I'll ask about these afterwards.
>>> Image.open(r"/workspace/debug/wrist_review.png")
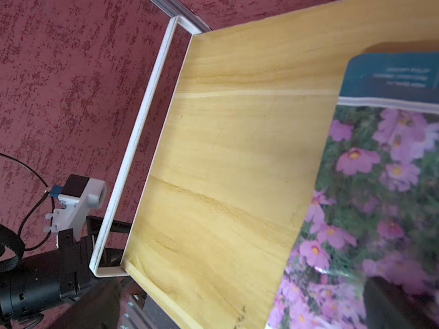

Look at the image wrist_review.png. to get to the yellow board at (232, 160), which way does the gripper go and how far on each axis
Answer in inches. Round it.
0 in to the left / 0 in up / 3 in forward
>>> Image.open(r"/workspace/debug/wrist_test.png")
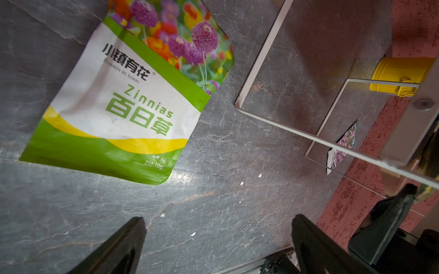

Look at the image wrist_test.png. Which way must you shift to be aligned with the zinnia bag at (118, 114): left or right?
left
